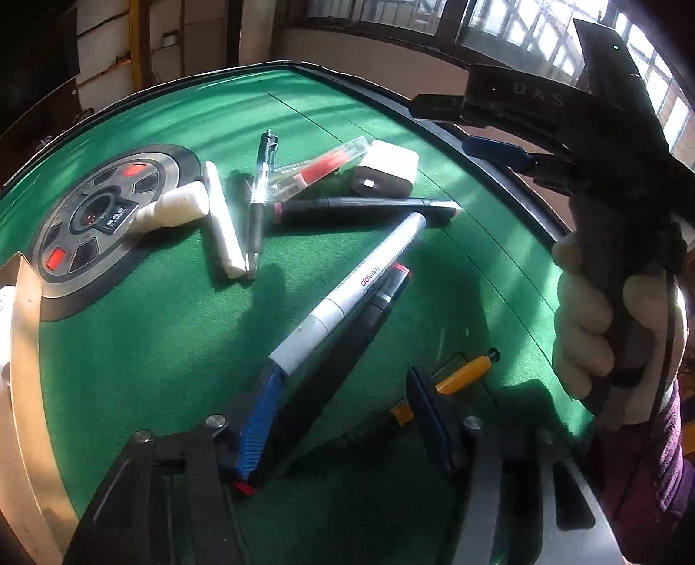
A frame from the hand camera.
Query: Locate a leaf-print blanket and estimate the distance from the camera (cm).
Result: I can't find the leaf-print blanket in this picture.
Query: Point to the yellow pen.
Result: (464, 373)
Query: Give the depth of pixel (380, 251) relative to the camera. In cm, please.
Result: From where the picture was taken, pixel (380, 251) is about 15.5 centimetres away.
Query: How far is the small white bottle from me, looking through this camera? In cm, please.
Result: From the viewpoint of this photo, the small white bottle is 14.5 centimetres away.
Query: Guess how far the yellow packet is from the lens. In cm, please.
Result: This photo doesn't show any yellow packet.
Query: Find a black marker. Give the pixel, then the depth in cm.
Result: (339, 365), 12.6 centimetres
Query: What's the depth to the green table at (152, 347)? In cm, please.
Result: Along the camera's viewing axis, the green table at (152, 347) is 11.9 centimetres out.
